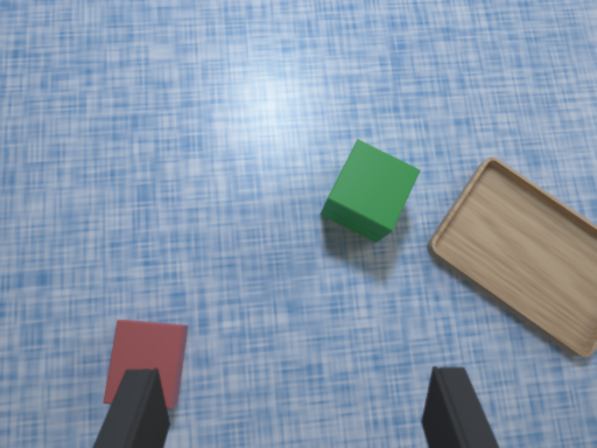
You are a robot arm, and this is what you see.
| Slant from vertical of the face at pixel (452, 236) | 90° |
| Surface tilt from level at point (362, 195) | 0° |
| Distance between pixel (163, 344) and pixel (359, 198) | 15.1cm |
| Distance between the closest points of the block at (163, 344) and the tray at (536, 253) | 17.4cm |
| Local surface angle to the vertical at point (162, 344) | 90° |
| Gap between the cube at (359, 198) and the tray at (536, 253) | 3.3cm |
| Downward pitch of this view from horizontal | 78° |
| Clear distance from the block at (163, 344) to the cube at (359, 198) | 11.8cm |
